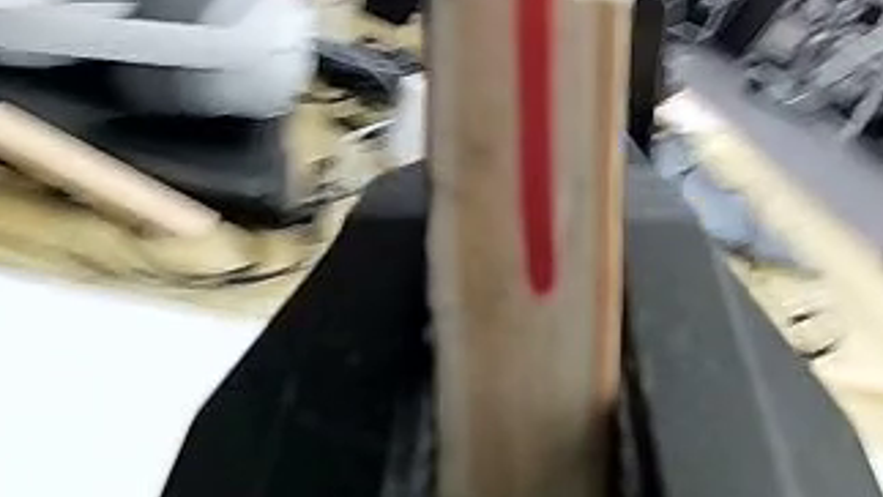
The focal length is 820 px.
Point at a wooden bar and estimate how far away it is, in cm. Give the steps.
Position in the image: (523, 378)
Endpoints: (433, 366), (618, 374)
Apparent size = √((618 - 433)² + (374 - 366)²) = 185 px
Actual size ≈ 1.3 cm
Distance from the camera = focal length · actual size / apparent size = 820 · 1.3 / 185 = 5.8 cm
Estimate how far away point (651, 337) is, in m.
0.062
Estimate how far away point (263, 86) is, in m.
0.554
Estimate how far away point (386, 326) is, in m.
0.065
